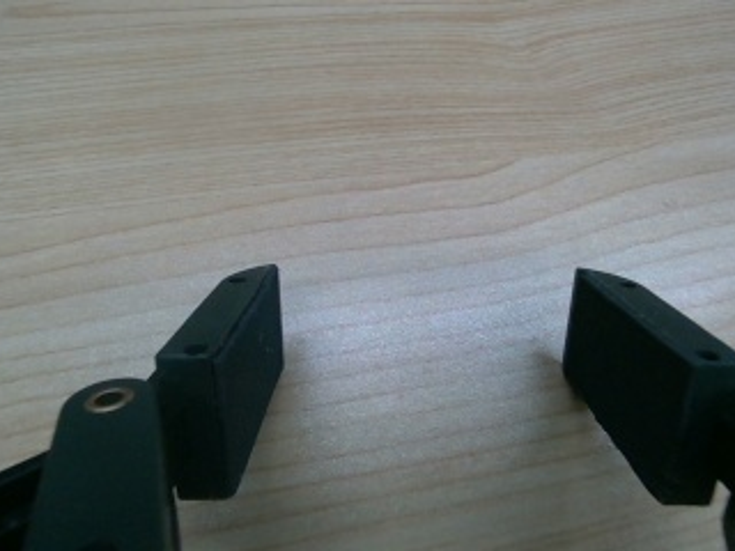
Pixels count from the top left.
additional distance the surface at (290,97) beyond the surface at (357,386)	4.3 centimetres.
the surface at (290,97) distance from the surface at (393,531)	12.1 centimetres.
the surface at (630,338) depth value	7.3 centimetres.
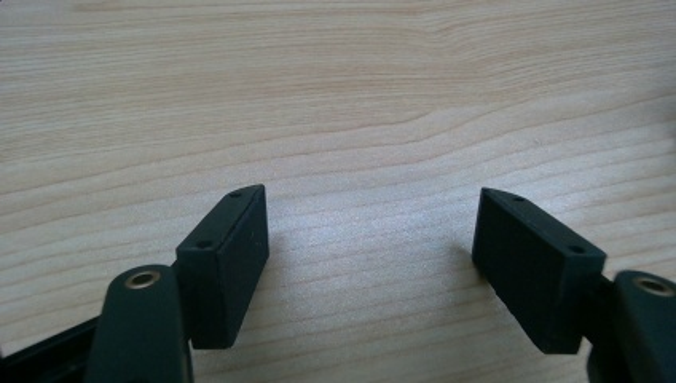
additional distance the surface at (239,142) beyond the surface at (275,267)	2.2 centimetres.
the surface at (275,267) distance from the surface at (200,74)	9.3 centimetres.
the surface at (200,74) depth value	14.8 centimetres.
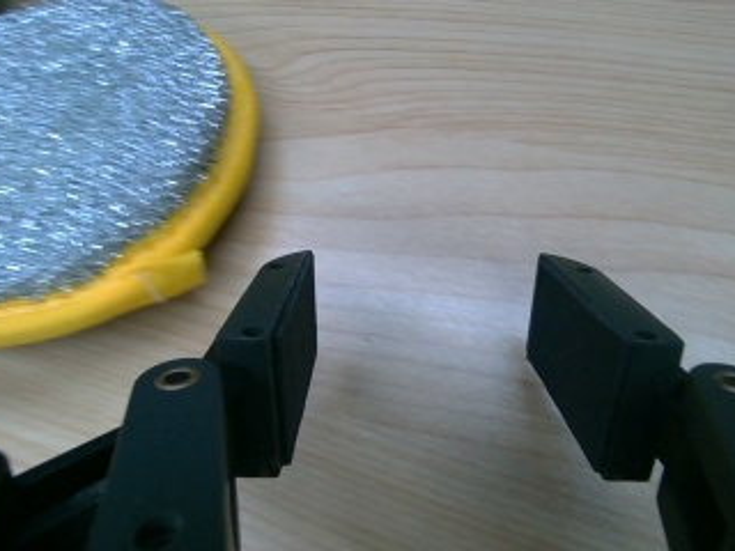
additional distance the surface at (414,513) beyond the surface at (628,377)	3.6 centimetres.
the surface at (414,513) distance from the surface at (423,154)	9.5 centimetres.
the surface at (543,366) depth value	11.0 centimetres.
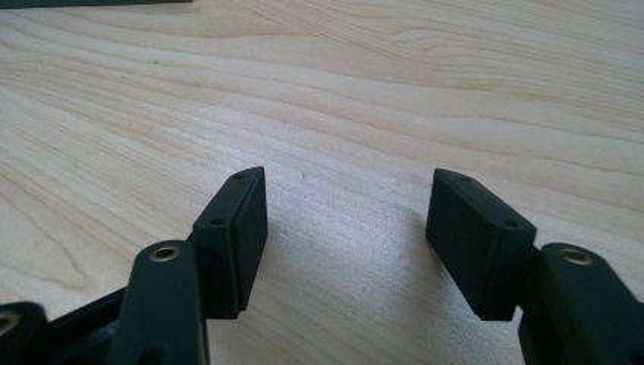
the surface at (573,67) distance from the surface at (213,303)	17.7 centimetres.
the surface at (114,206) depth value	11.4 centimetres.
